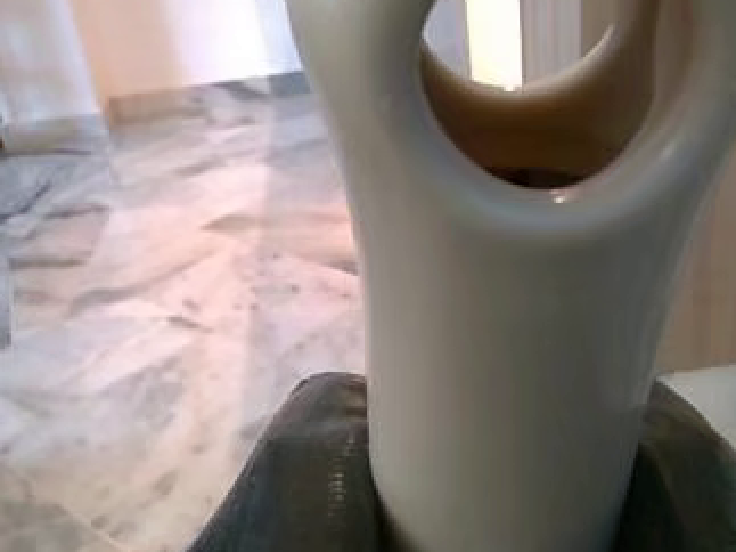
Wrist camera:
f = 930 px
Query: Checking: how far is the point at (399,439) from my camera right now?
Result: Approx. 2.6 inches
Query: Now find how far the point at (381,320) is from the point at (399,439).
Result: Approx. 0.4 inches
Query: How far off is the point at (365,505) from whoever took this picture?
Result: Approx. 2.7 inches
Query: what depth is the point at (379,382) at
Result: Approx. 2.6 inches
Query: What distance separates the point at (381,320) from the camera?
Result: Approx. 2.5 inches
